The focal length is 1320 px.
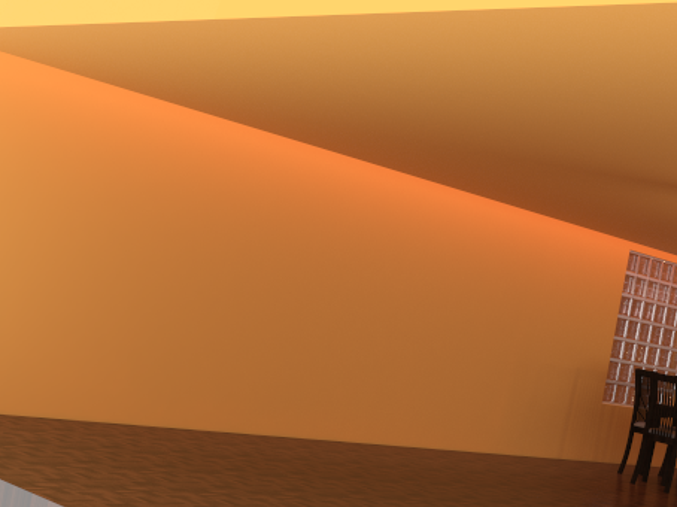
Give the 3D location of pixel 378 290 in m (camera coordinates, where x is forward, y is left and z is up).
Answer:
(8.55, -0.26, -0.24)

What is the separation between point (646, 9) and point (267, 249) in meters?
4.78

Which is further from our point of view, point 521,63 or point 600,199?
point 600,199

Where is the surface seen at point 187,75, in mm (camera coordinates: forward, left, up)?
(5724, 651, 766)

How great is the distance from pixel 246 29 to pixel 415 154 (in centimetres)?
263

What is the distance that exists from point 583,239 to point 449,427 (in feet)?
6.32

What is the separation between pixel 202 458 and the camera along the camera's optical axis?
21.2 feet

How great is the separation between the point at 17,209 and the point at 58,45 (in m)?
1.36

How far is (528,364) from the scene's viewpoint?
9763 millimetres

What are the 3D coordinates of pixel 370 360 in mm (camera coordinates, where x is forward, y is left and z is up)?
(8578, -209, -694)

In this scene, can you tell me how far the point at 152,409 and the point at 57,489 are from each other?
2519 millimetres

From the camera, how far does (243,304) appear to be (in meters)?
7.78

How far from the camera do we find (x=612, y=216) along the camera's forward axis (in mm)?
8282

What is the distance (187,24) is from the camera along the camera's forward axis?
458cm

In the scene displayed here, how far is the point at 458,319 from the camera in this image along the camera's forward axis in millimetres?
9146

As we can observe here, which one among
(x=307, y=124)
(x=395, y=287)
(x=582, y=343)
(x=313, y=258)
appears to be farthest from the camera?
(x=582, y=343)

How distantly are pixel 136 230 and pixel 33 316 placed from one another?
761 millimetres

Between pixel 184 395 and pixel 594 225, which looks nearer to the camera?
pixel 184 395

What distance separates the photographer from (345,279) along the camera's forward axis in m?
8.34

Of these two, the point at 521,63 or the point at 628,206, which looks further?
the point at 628,206

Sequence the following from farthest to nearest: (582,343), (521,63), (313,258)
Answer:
1. (582,343)
2. (313,258)
3. (521,63)

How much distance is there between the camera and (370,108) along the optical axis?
18.6ft

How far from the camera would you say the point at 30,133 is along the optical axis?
6.68 m
